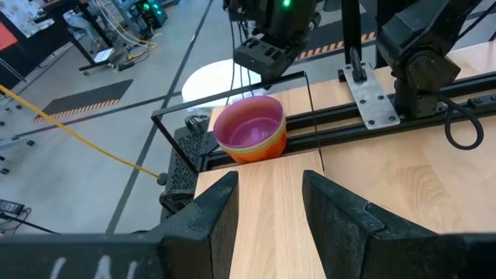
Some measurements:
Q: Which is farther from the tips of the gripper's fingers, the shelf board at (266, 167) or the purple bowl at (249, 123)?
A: The purple bowl.
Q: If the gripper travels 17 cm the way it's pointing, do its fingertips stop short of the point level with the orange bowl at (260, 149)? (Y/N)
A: Y.
